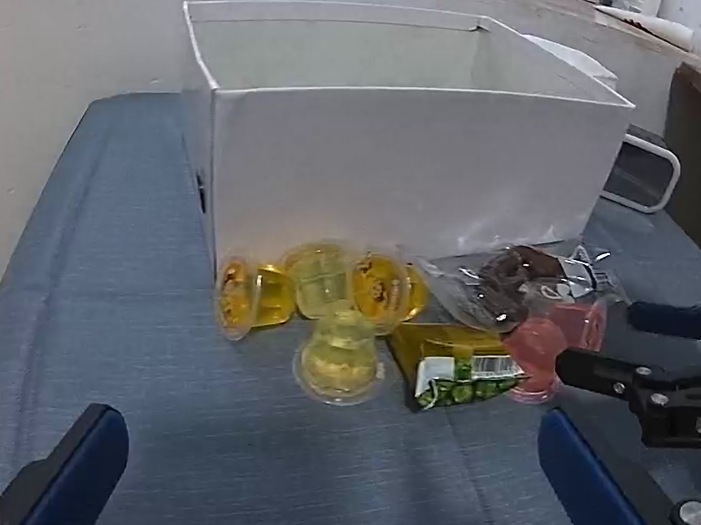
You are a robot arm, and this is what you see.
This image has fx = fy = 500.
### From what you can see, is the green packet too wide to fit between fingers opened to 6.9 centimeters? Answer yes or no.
No.

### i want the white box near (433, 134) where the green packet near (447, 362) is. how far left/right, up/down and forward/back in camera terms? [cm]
Right 0 centimeters, down 12 centimeters, back 2 centimeters.

